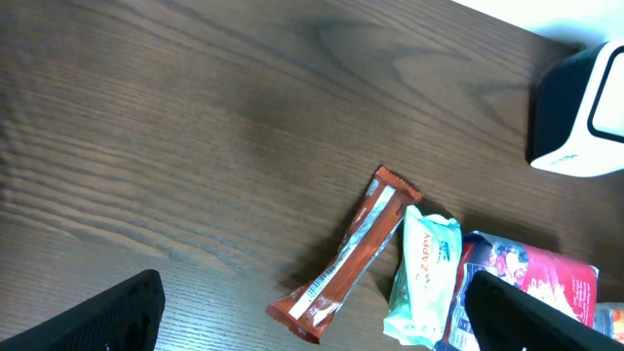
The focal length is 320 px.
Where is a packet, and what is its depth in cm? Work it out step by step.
Pixel: (421, 295)
Edges: (397, 273), (455, 284)
Size in the image = √((455 - 397)² + (284 - 273)²) = 59 px
True size ≈ 5.0 cm
Distance = focal length · true size / size in the image = 320 · 5.0 / 59 = 27.1 cm
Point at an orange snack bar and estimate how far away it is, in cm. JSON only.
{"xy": [304, 310], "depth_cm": 25.4}
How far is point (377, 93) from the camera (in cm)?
33.4
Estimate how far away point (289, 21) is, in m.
0.326
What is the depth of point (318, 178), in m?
0.309
